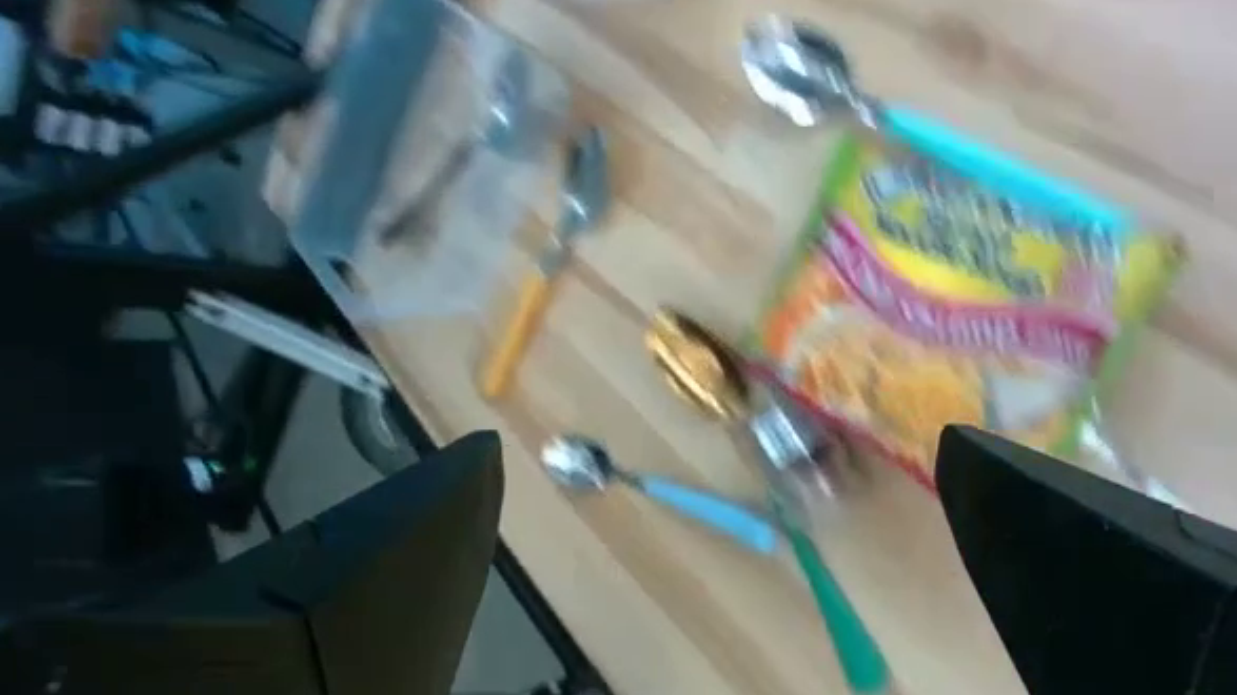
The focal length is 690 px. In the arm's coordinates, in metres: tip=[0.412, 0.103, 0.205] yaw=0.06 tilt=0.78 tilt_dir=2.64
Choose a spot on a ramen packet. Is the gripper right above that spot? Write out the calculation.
Ramen packet: pixel (970, 310)
Going straight down, the gripper lands at: (1004, 413)
Gap right in the picture: about -0.012 m
Gap up in the picture: about 0.036 m
Picture right, in the arm's axes = (cos(yaw), sin(yaw)) = (cos(0.06), sin(0.06)) = (0.998, 0.060)
Picture up, in the arm's axes = (-sin(yaw), cos(yaw)) = (-0.060, 0.998)
Move = gap right * picture right + gap up * picture up = -0.012 * (0.998, 0.060) + 0.036 * (-0.060, 0.998) = (-0.014, 0.035) m
Target = tip + move = (0.412, 0.103) + (-0.014, 0.035) = (0.398, 0.138) m
Length of the move = sqrt((-0.014)^2 + 0.035^2) = 0.038 m
Lined up (within 0.02 m)? 0.038 >= 0.02, so no
